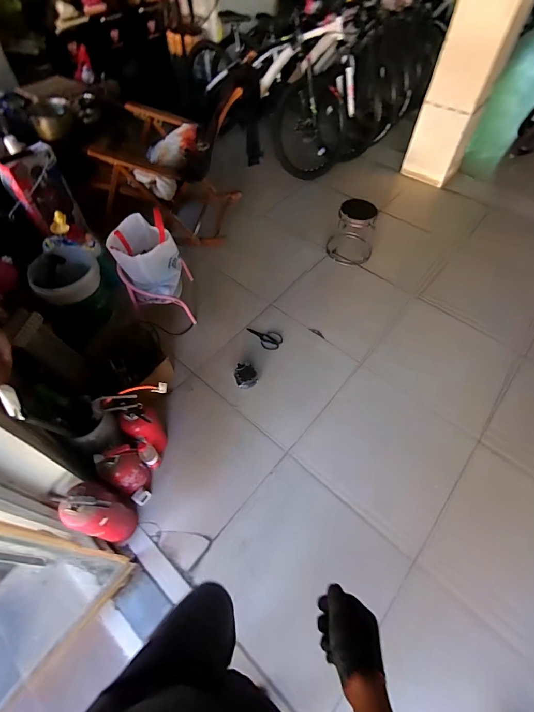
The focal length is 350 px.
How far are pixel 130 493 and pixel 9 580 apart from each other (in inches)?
19.80

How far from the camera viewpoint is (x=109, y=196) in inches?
76.57

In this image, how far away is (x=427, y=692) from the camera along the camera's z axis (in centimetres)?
116.6

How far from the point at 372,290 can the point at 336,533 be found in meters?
1.405

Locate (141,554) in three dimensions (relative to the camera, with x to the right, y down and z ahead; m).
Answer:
(-0.457, 0.716, 1.307)

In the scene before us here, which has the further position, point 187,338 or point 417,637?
point 187,338

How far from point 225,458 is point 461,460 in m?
0.943

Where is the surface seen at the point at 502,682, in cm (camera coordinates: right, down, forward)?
(71.7, 99.3, 115.6)

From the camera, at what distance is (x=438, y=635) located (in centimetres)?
122.4

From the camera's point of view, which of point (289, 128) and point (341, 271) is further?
point (289, 128)

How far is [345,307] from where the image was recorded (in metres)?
2.041

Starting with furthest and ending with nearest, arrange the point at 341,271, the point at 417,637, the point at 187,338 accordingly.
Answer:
the point at 341,271 > the point at 187,338 > the point at 417,637

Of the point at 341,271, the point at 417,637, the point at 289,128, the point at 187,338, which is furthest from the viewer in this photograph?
the point at 289,128

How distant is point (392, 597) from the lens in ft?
4.289

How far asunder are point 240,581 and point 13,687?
0.701 meters

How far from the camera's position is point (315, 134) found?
8.114ft

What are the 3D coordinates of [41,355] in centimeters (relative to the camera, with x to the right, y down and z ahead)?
(-83.5, -0.7, 128.2)

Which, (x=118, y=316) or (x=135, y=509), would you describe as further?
(x=118, y=316)

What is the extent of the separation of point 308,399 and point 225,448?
43.7cm

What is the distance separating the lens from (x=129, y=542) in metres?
1.313

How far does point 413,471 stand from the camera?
1423 millimetres

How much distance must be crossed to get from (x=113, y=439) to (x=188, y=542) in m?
0.487

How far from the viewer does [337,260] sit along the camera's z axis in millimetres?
2159
